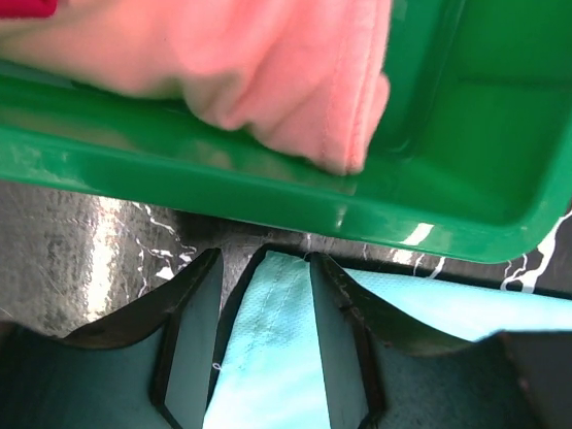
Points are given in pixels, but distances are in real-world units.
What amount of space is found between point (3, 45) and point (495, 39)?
149 mm

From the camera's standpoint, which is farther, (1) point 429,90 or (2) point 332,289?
(1) point 429,90

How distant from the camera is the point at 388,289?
0.579ft

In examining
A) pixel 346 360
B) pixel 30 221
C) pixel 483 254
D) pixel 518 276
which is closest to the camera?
pixel 346 360

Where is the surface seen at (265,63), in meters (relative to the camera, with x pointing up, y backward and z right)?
(0.040, -0.106, -0.006)

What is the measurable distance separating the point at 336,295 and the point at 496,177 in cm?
6.1

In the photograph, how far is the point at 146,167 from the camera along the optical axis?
86 mm

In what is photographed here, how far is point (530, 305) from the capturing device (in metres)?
0.202

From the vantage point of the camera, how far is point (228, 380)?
16.9 centimetres

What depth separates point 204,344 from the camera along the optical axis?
12.0 cm

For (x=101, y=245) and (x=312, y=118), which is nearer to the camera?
(x=312, y=118)

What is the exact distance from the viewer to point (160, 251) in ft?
0.518

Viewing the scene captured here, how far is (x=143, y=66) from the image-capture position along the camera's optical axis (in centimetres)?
10.9

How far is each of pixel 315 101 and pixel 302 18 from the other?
22 mm

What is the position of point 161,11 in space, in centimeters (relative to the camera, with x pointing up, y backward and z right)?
(5.1, -9.9, -3.2)

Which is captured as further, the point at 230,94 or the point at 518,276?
the point at 518,276

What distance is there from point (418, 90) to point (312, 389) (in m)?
0.139

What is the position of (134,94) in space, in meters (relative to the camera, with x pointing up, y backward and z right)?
(0.036, -0.119, -0.046)

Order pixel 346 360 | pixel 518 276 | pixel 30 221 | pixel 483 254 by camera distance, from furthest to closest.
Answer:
1. pixel 518 276
2. pixel 30 221
3. pixel 483 254
4. pixel 346 360

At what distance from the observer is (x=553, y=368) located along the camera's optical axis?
1.32 inches

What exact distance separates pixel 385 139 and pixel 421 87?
0.076ft

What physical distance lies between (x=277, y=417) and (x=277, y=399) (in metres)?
0.012

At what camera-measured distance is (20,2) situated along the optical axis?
89mm
